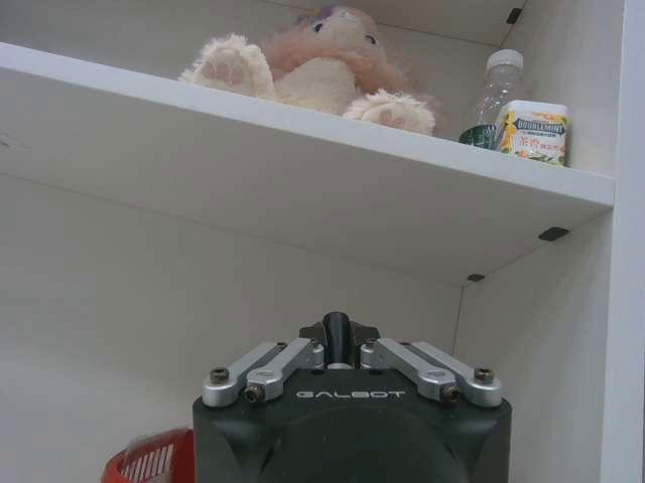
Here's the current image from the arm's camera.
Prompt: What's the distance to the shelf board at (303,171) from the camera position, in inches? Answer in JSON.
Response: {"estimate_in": 10.6}

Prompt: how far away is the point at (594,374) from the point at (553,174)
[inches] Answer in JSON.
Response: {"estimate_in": 4.2}

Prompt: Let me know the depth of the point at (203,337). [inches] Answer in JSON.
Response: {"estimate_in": 16.8}

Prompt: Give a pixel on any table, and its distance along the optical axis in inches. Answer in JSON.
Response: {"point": null, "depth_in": null}

